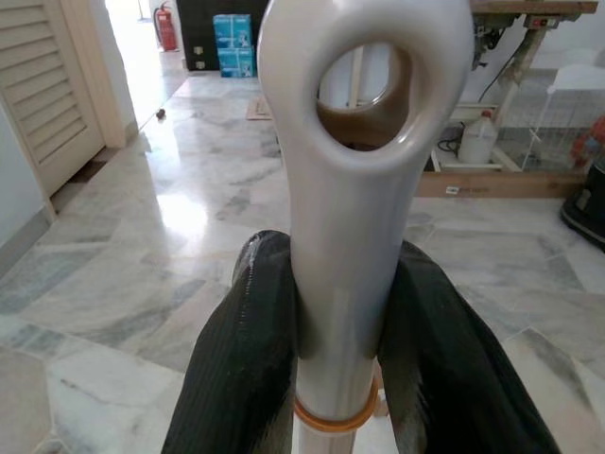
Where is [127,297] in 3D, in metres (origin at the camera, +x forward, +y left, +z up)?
(1.098, 0.520, -0.202)

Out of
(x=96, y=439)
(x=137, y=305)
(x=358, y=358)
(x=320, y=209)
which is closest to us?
(x=320, y=209)

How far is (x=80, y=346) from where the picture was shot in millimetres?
957

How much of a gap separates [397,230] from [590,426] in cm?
104.5

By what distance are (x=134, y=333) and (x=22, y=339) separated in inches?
10.99

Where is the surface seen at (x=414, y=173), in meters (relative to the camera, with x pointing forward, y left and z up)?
(0.068, -0.019, 0.009)

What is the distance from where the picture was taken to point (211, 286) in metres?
1.15

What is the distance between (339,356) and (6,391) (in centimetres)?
109.1

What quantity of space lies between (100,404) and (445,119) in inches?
39.28

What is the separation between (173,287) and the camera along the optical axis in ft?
3.73

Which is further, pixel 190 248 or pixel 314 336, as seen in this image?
pixel 190 248

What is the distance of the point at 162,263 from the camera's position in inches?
48.15

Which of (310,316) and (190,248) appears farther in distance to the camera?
(190,248)

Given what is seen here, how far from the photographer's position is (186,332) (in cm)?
99.9

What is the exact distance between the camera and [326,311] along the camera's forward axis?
7.5 centimetres

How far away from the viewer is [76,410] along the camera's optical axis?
0.83 meters

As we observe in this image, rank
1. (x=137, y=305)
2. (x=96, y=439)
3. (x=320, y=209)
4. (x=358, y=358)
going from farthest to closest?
(x=137, y=305), (x=96, y=439), (x=358, y=358), (x=320, y=209)

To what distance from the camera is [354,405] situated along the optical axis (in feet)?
0.34

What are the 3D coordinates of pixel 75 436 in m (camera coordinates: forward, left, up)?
(0.788, 0.481, -0.431)

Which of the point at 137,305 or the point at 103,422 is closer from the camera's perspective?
the point at 103,422

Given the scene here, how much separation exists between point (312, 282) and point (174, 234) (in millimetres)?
1368

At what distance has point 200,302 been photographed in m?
1.09
